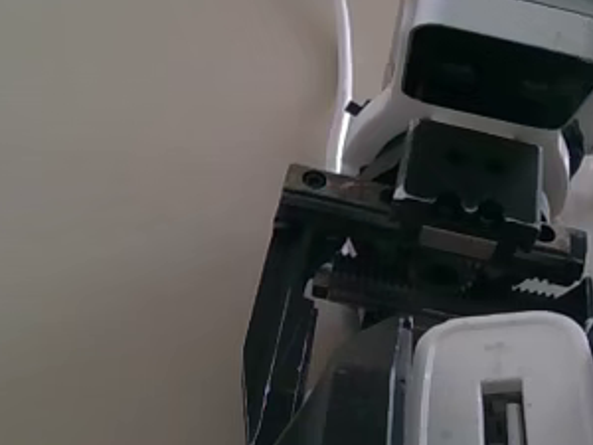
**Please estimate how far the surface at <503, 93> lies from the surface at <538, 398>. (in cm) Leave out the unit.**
10.5

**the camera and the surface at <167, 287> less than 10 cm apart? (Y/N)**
N

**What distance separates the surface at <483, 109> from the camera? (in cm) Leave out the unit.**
18.3

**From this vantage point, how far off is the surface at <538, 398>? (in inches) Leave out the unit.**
3.1

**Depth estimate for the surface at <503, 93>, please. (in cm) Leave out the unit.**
17.1

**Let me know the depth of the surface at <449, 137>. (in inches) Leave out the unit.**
7.6

